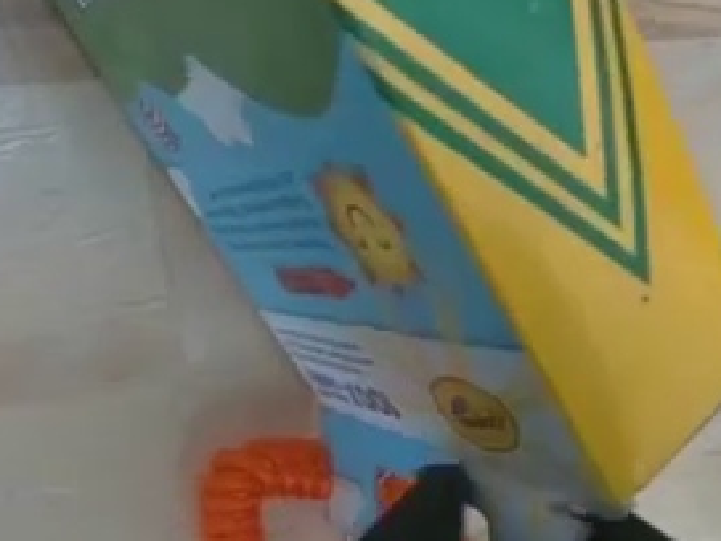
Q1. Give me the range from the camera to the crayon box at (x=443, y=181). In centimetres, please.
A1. 7.2 cm

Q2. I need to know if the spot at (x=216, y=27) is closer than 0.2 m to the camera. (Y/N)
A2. Y

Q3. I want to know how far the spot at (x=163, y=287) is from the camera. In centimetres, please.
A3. 13.5 cm

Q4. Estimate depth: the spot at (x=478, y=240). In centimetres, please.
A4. 7.3 cm

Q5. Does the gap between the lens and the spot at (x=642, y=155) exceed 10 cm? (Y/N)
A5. N

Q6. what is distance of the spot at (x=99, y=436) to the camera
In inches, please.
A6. 5.2 in

